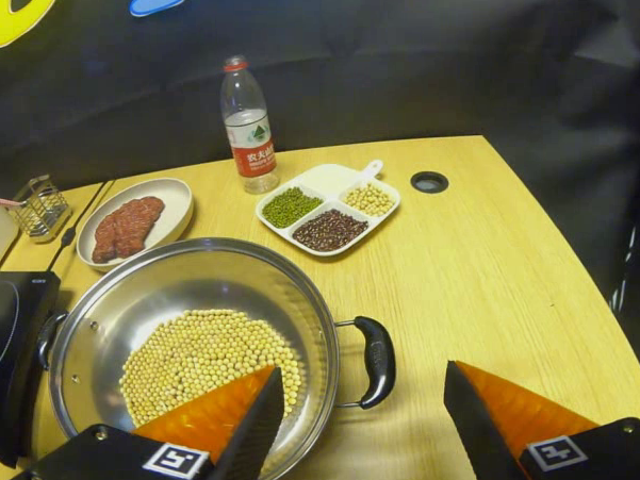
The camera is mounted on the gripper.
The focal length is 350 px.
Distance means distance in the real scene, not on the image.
[request] What is the direct line distance between the point at (447, 39) and the point at (331, 186)? Round it. Don't use digits.
[reply] thirty-four centimetres
[request] What is the direct line distance between the wooden table at (502, 288) and the point at (75, 336)? Round it. Don't use digits.
[reply] forty-three centimetres
[request] What is the direct line distance between the point at (417, 367) and the point at (559, 443)? Round it. Don't use digits.
[reply] twenty-one centimetres
[request] What is the direct line distance between the point at (88, 247) and the point at (397, 95)? Round it. Don't use digits.
[reply] fifty-eight centimetres
